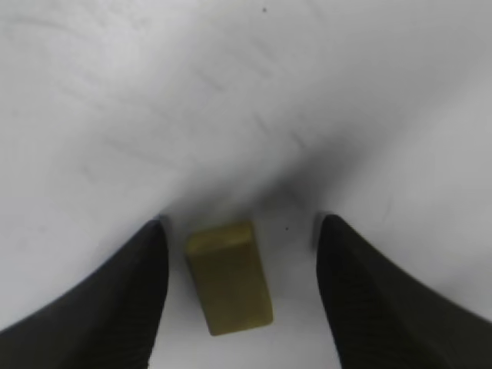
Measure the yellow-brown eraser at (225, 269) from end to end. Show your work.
True span ≈ 3.5 cm
Opposite edges: (216, 227), (240, 331)
Apparent span = √((240 − 216)² + (331 − 227)²) = 107 px
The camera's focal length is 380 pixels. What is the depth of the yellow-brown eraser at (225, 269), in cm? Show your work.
Depth = focal length × true span ÷ apparent span = 380 × 3.5 ÷ 107 = 12.4 cm
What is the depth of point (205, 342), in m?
0.137
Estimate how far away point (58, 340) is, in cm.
6.2
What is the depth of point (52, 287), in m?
0.128
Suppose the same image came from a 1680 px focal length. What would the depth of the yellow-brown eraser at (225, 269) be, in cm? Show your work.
Depth = focal length × true span ÷ apparent span = 1680 × 3.5 ÷ 107 = 55.0 cm
